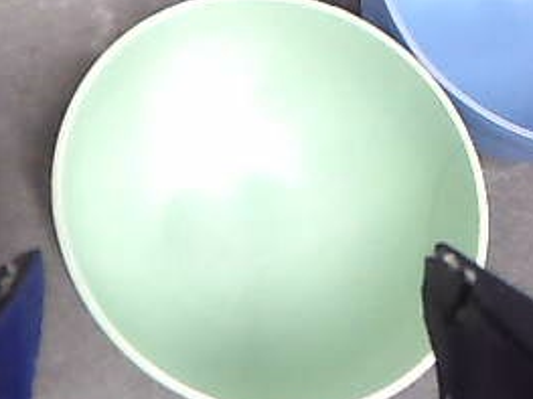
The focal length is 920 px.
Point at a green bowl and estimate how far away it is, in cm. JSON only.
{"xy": [264, 167], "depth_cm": 37.8}
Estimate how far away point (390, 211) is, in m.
0.350
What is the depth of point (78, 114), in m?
0.312
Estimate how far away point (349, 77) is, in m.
0.355
